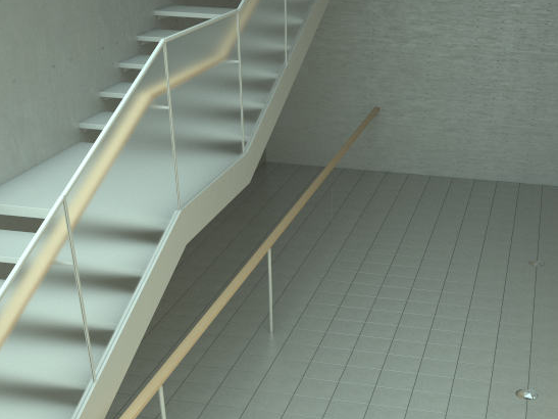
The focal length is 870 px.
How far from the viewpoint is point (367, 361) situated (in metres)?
7.86

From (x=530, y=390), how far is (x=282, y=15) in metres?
3.94

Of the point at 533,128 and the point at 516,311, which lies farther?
the point at 533,128

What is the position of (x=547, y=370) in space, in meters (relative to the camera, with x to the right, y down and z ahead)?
(2.38, 1.32, 7.66)

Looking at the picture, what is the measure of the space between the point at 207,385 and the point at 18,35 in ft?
9.46

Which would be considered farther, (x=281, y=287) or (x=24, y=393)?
(x=281, y=287)

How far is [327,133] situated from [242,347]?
6254 mm

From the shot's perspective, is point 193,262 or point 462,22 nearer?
point 193,262

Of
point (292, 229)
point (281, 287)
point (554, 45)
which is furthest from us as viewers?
point (554, 45)

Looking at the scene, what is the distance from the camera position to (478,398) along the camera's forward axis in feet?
23.6

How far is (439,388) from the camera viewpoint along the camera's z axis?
7.34 metres

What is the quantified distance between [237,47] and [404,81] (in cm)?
624

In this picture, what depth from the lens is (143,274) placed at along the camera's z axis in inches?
227

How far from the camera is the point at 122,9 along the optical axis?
928 cm

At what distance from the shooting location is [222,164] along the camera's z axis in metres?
7.26

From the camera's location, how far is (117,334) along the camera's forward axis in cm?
540

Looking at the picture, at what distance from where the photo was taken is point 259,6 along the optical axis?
26.4ft

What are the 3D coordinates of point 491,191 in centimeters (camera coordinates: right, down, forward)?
(296, -26, 1287)

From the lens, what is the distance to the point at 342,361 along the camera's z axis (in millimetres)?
7858

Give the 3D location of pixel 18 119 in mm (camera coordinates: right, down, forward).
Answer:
(-1954, -603, 7439)

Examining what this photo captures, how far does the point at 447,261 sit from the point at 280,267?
6.30 ft

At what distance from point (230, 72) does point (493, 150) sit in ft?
22.4

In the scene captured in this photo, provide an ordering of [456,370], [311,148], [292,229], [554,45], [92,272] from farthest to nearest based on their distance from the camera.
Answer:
[311,148] → [554,45] → [292,229] → [456,370] → [92,272]
